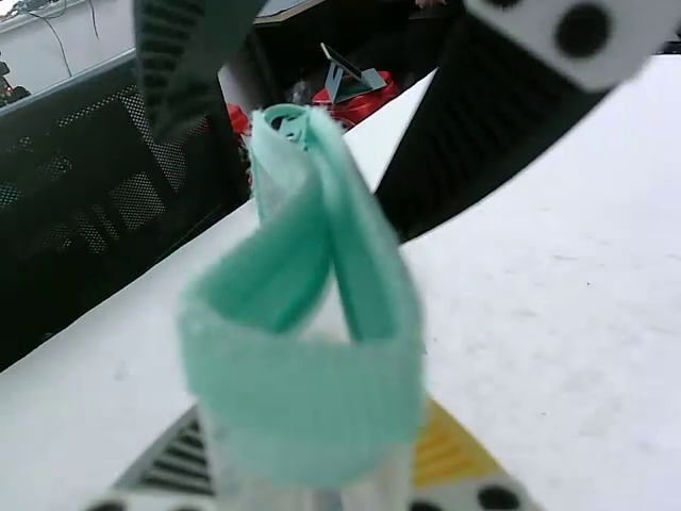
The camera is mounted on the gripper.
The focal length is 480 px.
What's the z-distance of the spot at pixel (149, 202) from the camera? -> roughly 628 millimetres
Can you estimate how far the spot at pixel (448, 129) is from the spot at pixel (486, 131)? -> roughly 6 millimetres
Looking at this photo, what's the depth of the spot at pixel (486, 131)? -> roughly 76 millimetres
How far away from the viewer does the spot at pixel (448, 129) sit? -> roughly 80 millimetres
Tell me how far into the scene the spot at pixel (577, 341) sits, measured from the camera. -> roughly 282 millimetres
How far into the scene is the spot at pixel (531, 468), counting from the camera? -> roughly 235 millimetres
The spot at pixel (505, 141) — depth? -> roughly 75 millimetres
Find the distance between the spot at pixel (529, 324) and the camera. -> roughly 302 millimetres
